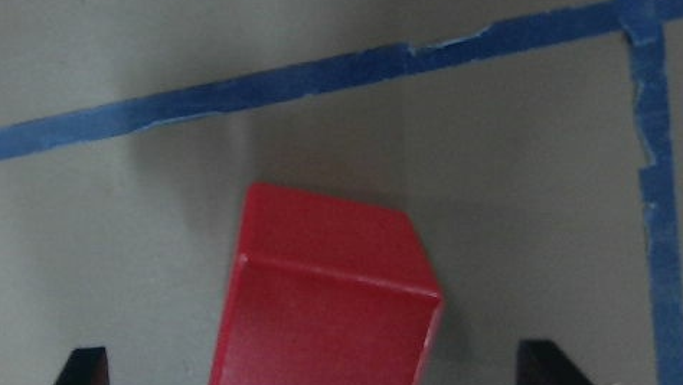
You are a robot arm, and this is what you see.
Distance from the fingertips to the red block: 1.6 cm.
